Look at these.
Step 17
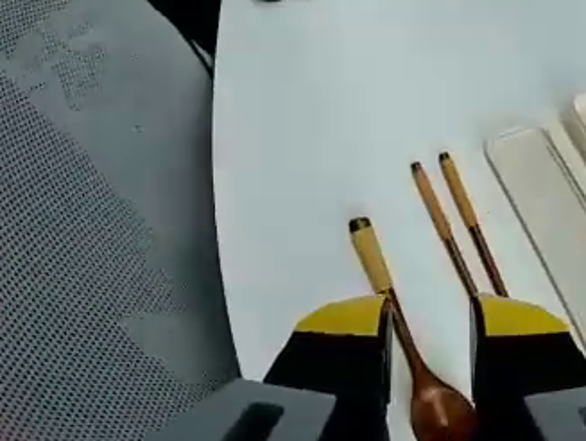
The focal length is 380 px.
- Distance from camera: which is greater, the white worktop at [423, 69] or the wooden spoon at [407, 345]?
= white worktop
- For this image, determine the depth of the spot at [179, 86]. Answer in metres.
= 0.351
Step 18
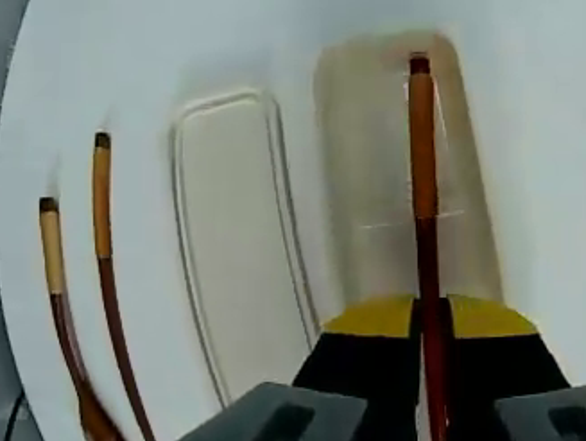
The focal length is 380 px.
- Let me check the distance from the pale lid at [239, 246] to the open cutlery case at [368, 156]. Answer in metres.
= 0.065
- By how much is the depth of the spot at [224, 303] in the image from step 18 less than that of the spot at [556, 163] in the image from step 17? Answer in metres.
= 0.075
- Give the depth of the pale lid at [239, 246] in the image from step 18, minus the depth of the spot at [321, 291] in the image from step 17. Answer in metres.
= -0.101
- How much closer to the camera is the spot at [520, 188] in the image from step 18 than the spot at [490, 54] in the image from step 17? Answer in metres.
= 0.165
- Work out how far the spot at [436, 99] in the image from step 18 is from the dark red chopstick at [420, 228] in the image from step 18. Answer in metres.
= 0.050
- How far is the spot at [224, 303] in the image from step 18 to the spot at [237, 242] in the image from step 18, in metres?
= 0.027
